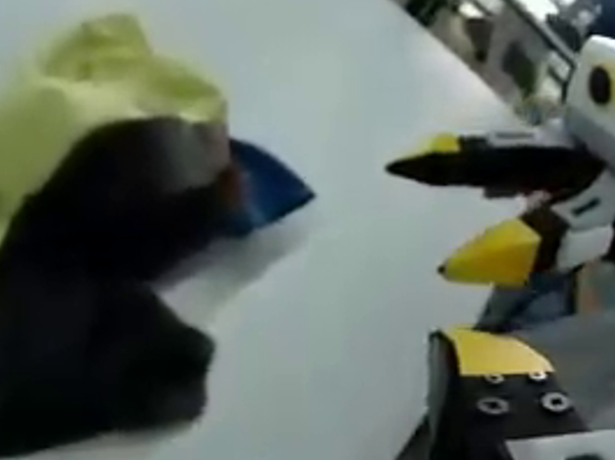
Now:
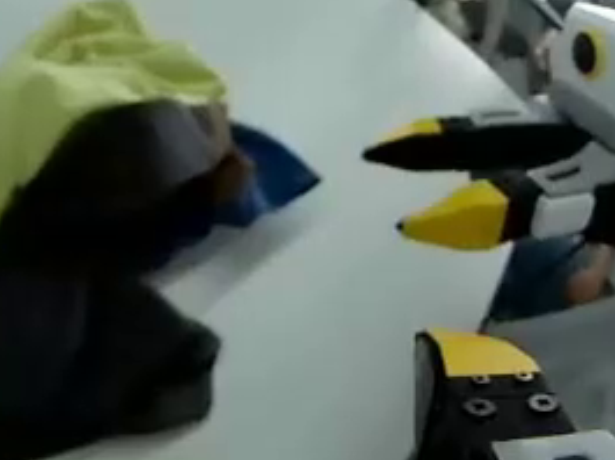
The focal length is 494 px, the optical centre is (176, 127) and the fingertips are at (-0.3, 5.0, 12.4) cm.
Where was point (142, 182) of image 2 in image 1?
[145, 193]
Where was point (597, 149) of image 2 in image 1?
[610, 177]
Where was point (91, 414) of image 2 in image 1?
[93, 408]
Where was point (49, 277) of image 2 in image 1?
[57, 280]
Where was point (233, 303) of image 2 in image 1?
[229, 310]
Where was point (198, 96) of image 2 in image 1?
[200, 113]
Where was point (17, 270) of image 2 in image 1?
[26, 272]
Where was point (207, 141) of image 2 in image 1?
[207, 156]
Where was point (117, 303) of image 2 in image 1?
[119, 306]
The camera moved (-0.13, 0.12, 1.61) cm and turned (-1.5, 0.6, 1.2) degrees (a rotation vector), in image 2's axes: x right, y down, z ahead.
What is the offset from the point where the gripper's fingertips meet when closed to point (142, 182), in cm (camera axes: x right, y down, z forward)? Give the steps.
Match in image 1: (145, 193)
Lens distortion: small
With the camera's turn undone = (145, 193) rotated by (1.5, -0.6, -1.2) degrees = (141, 181)
Parallax in x = 141 - 142 = -1 px, too small to triangulate
Depth ~ 22.9 cm
Right of the camera = (x - centre x) * depth / focal length = (142 - 176) * 22.9 / 494 = -1.6 cm
Down from the camera = (y - centre y) * depth / focal length = (182 - 127) * 22.9 / 494 = 2.5 cm
Offset = (right, down, depth) - fingertips = (-1.6, 2.5, 22.9) - (-0.3, 5.0, 12.4) = (-1.3, -2.5, 10.5) cm
Is that point where the fingertips would close? no
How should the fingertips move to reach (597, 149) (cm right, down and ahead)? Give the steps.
Match in image 1: (610, 177)
Lens distortion: too large to triangulate
Depth ~ 18.4 cm
Right of the camera ~ 21.6 cm
Down from the camera ~ 1.1 cm
Offset = (right, down, depth) - fingertips = (21.6, 1.1, 18.4) - (-0.3, 5.0, 12.4) = (21.9, -3.9, 6.0) cm
Is that point where the fingertips would close? no
